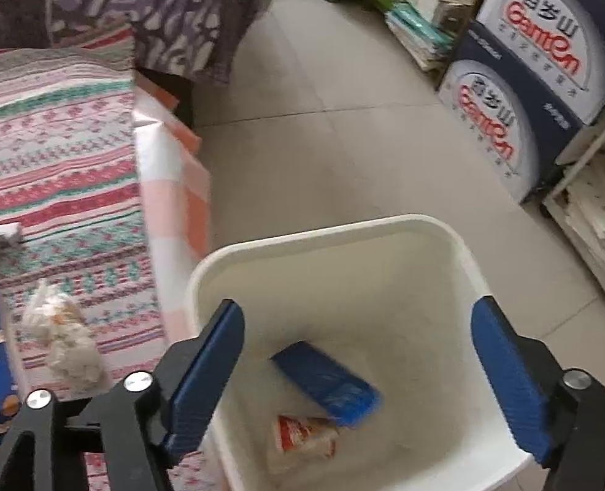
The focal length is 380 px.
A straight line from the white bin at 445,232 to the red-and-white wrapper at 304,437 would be 0.273 meters long.
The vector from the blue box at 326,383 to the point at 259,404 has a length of 0.082 meters.
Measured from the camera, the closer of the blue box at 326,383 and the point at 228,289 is the point at 228,289.
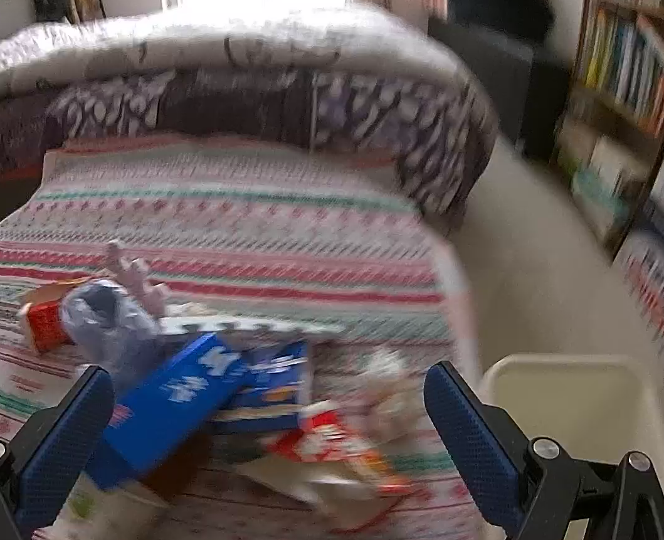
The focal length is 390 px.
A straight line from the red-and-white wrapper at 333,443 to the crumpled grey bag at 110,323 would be 0.162 meters long.
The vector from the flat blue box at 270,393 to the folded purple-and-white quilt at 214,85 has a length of 0.557 meters.
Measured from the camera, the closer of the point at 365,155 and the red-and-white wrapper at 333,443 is the red-and-white wrapper at 333,443.
